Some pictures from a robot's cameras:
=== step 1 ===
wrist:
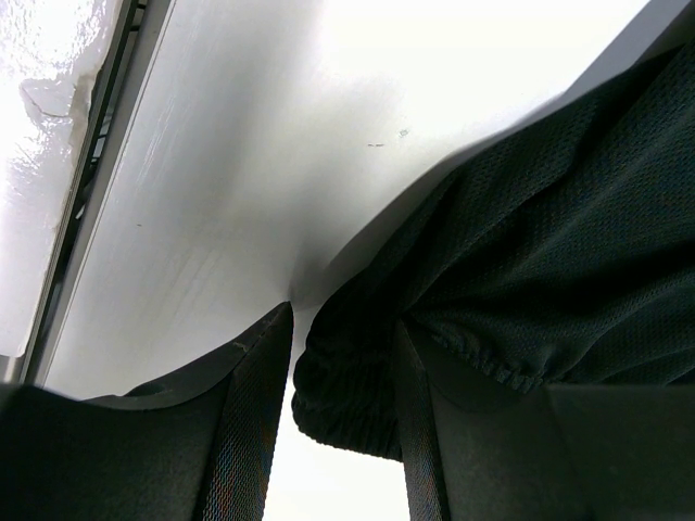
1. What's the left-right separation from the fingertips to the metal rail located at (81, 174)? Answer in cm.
6.4 centimetres to the left
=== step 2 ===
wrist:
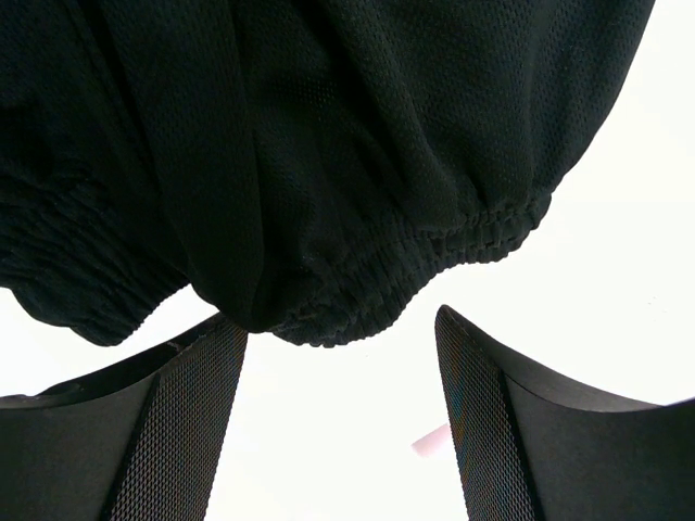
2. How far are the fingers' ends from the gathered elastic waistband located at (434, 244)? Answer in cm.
4.0 centimetres
